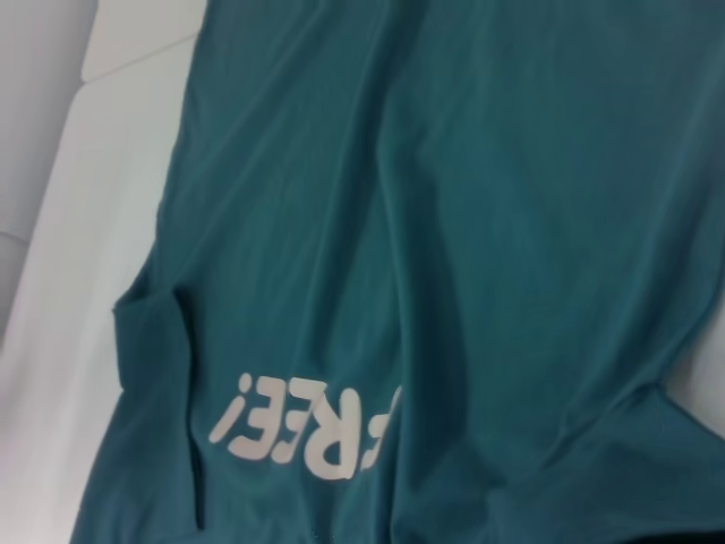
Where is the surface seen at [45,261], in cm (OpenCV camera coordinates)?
(-37.0, -1.6, 79.4)

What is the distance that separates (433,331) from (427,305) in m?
0.015

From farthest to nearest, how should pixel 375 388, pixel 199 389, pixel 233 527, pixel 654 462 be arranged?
pixel 199 389 > pixel 233 527 > pixel 375 388 > pixel 654 462

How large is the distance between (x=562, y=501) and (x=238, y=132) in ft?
1.274

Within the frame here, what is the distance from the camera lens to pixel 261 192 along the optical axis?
51.6 centimetres

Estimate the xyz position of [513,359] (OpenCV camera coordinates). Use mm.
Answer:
(67, 39, 318)

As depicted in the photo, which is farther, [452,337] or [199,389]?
[199,389]

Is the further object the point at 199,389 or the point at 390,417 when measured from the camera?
the point at 199,389

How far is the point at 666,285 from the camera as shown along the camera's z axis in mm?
283

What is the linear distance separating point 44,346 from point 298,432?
0.443 metres

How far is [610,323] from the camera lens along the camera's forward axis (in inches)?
11.50

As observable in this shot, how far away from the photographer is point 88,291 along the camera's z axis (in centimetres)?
69.3

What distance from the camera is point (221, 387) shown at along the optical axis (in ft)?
1.616

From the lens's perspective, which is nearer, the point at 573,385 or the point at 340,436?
the point at 573,385

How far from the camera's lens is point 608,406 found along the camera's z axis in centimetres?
28.9

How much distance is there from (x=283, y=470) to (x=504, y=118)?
0.238 m

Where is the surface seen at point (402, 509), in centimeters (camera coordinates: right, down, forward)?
(1.6, 11.2, 33.1)

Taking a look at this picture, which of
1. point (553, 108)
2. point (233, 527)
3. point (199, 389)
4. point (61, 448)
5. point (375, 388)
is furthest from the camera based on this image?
point (61, 448)

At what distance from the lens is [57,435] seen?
26.17 inches

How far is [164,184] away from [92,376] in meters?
0.191

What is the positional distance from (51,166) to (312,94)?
0.548 meters

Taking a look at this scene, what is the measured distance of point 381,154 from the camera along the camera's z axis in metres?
0.416

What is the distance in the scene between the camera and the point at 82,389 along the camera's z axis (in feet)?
2.138
